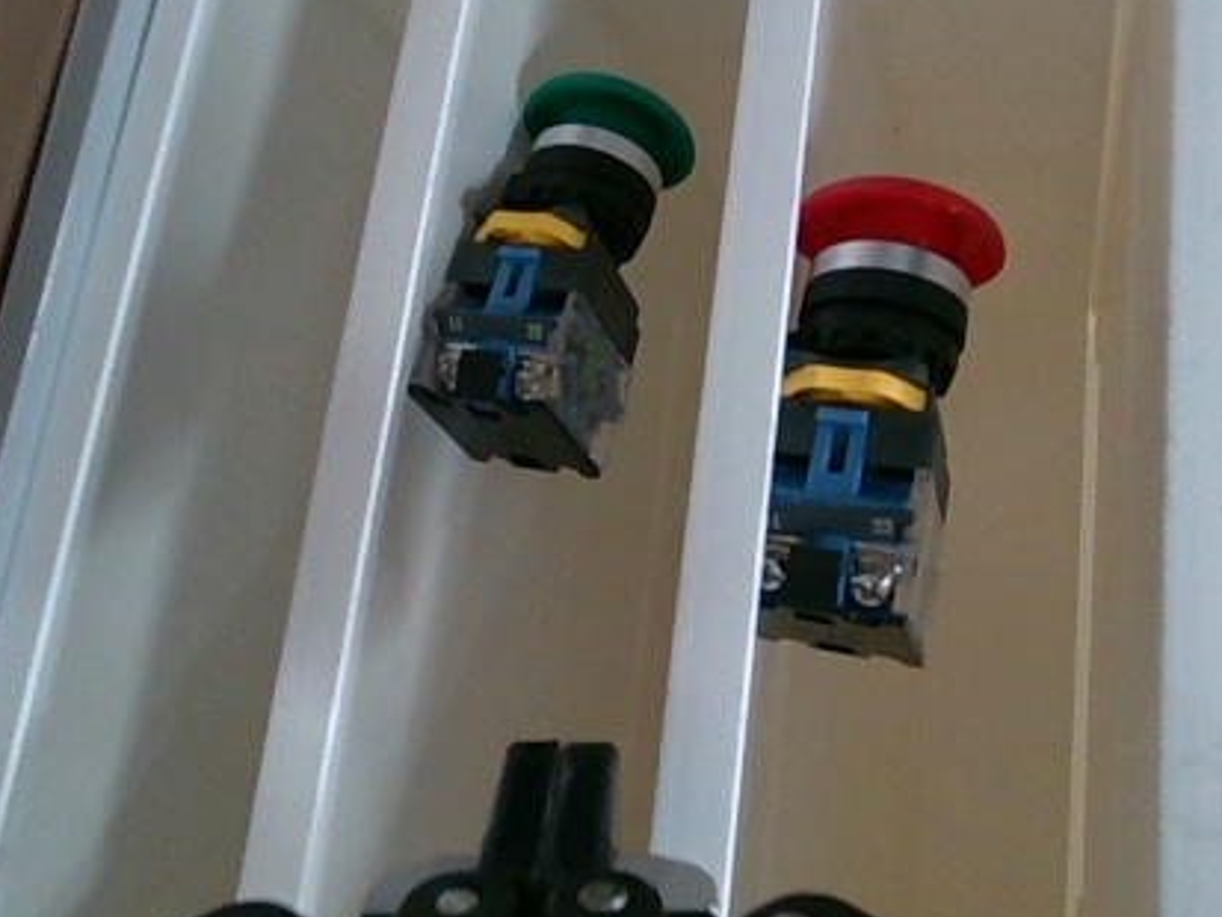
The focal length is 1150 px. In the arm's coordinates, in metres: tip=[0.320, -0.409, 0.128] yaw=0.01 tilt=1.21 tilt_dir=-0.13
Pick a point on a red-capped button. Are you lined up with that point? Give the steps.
Red-capped button: pixel (865, 208)
Going straight down, the gripper lands at: (561, 810)
Offset right in the image ≈ 0.063 m
Offset up in the image ≈ 0.081 m
Image right, in the arm's axes = (cos(yaw), sin(yaw)) = (cos(0.01), sin(0.01)) = (1.000, 0.010)
Image up, in the arm's axes = (-sin(yaw), cos(yaw)) = (-0.010, 1.000)
Move = offset right × image right + offset up × image up = 0.063 × (1.000, 0.010) + 0.081 × (-0.010, 1.000) = (0.062, 0.082) m
Target = tip + move = (0.320, -0.409) + (0.062, 0.082) = (0.382, -0.327) m
Distance to move = √(0.062² + 0.082²) = 0.103 m
Lined up (within 0.02 m)? 0.103 ≥ 0.02, so no
